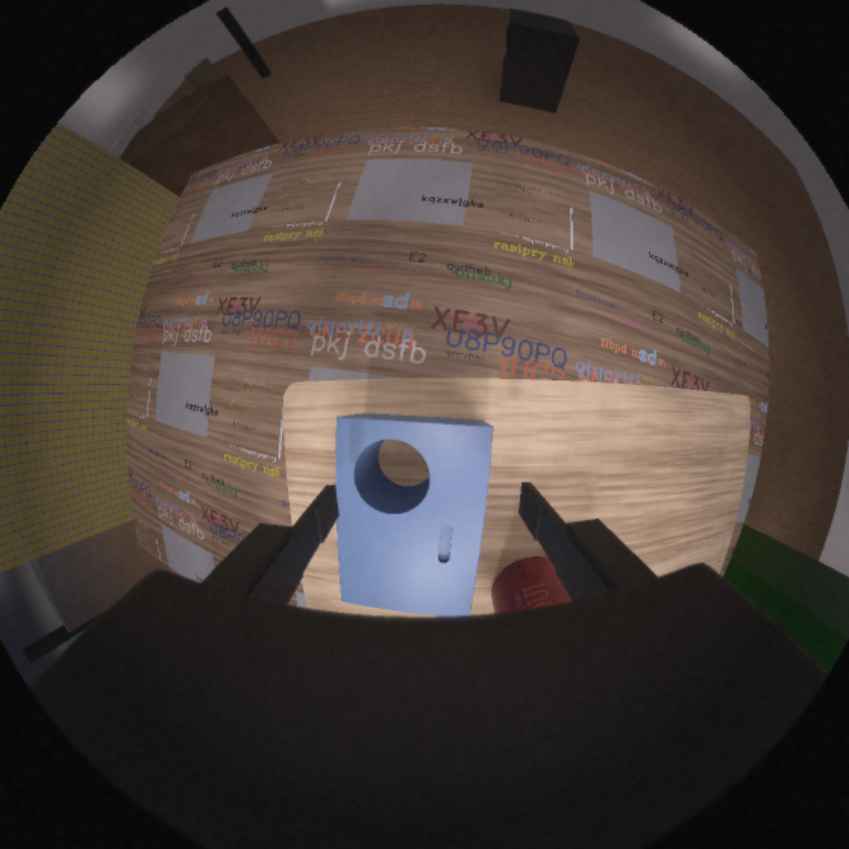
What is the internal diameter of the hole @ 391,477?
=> 0.044 metres
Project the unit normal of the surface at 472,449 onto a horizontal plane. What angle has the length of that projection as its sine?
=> 0°
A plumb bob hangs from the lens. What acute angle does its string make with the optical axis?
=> 7°
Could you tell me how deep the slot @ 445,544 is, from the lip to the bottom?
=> 0.005 metres
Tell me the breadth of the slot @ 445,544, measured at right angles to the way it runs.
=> 0.007 metres
